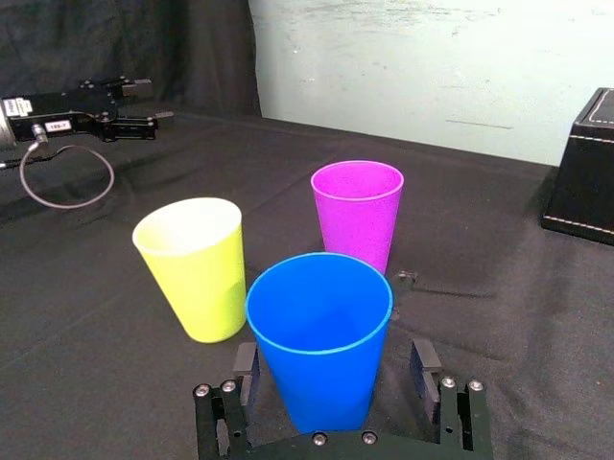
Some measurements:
Which is closer to where the photo was taken from, the blue cup located at (319, 326) or the spot at pixel (306, 236)? Answer: blue cup located at (319, 326)
Depth-wise, the yellow-green cup located at (193, 266) or the spot at pixel (131, 346): which comes first? Answer: yellow-green cup located at (193, 266)
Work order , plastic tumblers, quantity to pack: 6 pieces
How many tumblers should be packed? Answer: The work order says to pack 6 pieces.
How far does the spot at pixel (139, 54) lie from the point of view of this shot (mm)? Roughly is fine. Answer: 807
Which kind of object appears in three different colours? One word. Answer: Cups
Now find how far the blue cup located at (319, 326) is from the spot at pixel (371, 422). [mm] Roughly is fine. Answer: 57
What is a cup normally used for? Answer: A cup is normally used for holding drinks.
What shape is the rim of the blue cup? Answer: The rim of the blue cup is round.
